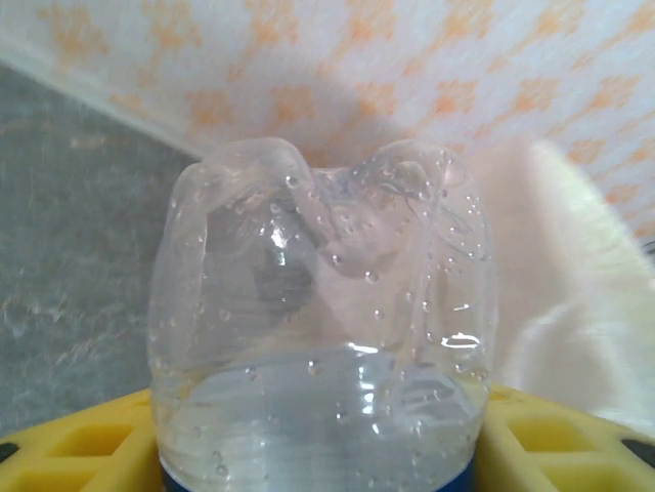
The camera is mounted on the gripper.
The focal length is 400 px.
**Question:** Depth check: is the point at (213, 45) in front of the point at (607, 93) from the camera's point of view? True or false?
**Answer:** True

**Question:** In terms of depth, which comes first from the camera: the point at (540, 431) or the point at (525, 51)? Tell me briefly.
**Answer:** Pretty sure it's the point at (540, 431).

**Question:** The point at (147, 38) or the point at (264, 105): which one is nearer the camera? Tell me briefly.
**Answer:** The point at (147, 38) is in front.

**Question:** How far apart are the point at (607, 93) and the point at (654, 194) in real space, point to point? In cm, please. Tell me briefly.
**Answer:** That's roughly 26.4 cm.

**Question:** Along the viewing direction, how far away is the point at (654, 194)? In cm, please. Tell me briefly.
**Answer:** Roughly 62.9 cm from the viewpoint.

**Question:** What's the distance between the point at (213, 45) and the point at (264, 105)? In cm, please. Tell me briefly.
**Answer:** Somewhere around 8.3 cm.

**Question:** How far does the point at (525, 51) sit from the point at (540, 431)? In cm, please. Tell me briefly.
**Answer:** Approximately 46.2 cm.

